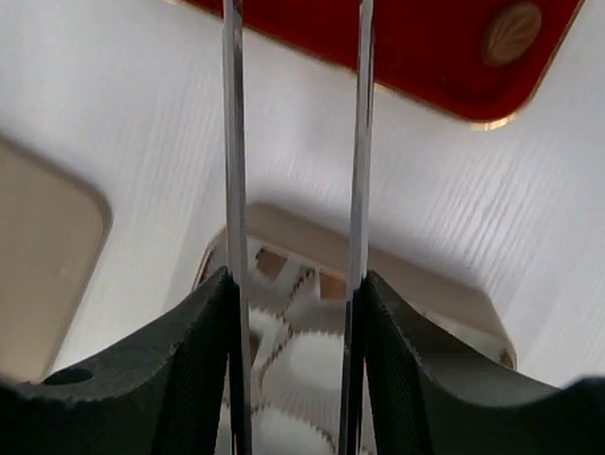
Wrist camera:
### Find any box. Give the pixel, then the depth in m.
(411, 276), 0.31 m

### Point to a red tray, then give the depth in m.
(437, 16), 0.29 m

